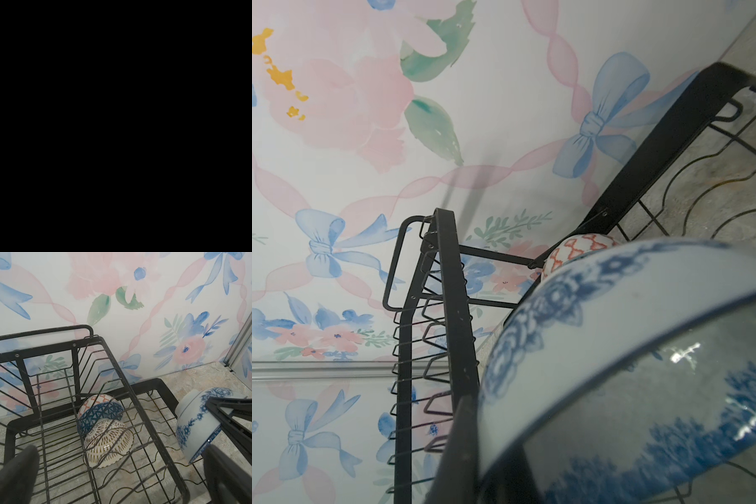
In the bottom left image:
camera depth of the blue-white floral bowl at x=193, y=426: 0.207 m
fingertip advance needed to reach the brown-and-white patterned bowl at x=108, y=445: 0.170 m
